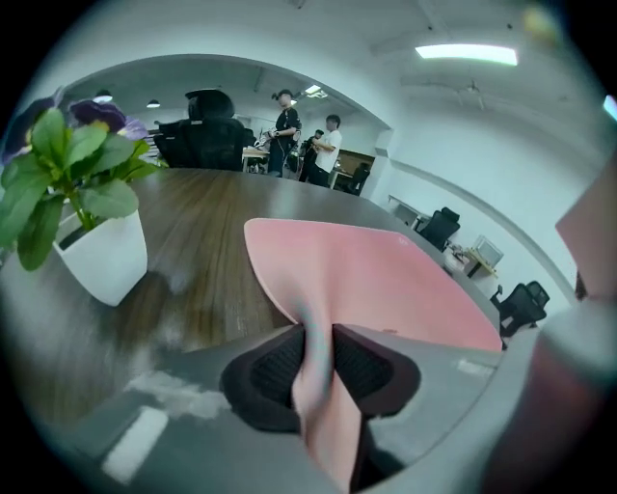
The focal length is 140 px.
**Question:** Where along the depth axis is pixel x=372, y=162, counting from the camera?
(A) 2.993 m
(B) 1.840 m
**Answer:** (A) 2.993 m

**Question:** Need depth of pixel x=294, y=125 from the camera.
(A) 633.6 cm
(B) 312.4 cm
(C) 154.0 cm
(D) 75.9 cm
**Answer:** (C) 154.0 cm

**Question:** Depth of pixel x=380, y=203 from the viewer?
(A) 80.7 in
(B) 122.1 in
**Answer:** (B) 122.1 in

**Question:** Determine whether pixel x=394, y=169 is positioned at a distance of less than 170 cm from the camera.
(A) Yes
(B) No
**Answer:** (B) No

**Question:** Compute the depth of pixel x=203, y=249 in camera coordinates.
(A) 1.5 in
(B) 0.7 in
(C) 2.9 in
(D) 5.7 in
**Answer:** (D) 5.7 in

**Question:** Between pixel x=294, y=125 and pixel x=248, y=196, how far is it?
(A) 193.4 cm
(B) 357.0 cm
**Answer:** (A) 193.4 cm

